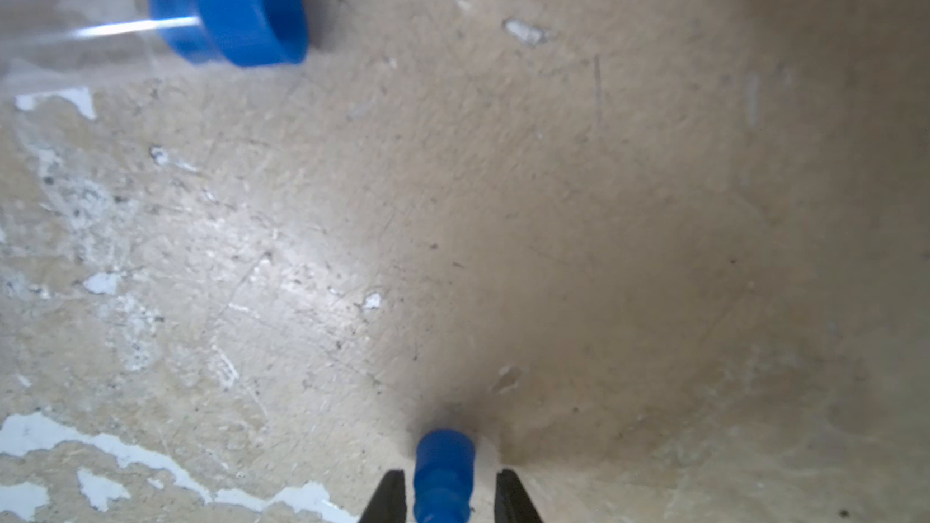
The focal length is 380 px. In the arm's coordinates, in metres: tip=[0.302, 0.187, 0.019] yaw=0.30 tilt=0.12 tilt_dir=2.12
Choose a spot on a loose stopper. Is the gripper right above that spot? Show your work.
Loose stopper: pixel (443, 485)
Spot straight below the gripper: (449, 494)
Offset right in the picture: about -0.002 m
Offset up in the picture: about 0.006 m
Picture right, in the arm's axes = (cos(yaw), sin(yaw)) = (cos(0.30), sin(0.30)) = (0.955, 0.296)
Picture up, in the arm's axes = (-sin(yaw), cos(yaw)) = (-0.296, 0.955)
Move = offset right * picture right + offset up * picture up = -0.002 * (0.955, 0.296) + 0.006 * (-0.296, 0.955) = (-0.004, 0.005) m
New position = tip + move = (0.302, 0.187) + (-0.004, 0.005) = (0.298, 0.192) m
Distance to move = sqrt((-0.004)^2 + 0.005^2) = 0.006 m
Lined up (within 0.02 m)? 0.006 < 0.02, so yes
